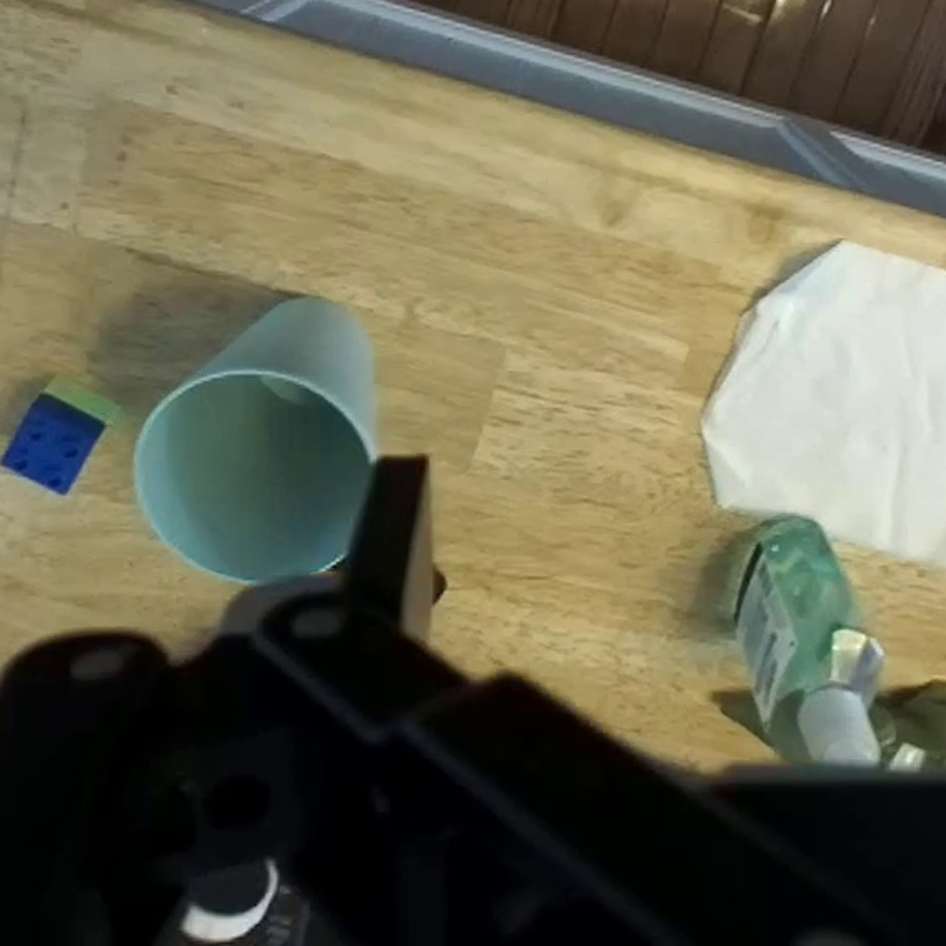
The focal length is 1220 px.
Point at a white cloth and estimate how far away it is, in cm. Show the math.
Pixel: (903, 373)
Opposite edges: (855, 543), (938, 269)
Apparent span = sqrt((938 - 855)^2 + (543 - 269)^2) = 286 px
Actual span ≈ 14.6 cm
Depth = focal length * actual span / apparent span = 1220 * 14.6 / 286 = 62.3 cm
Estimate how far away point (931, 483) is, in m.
0.606
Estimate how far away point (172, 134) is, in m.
0.535
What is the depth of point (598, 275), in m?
0.559
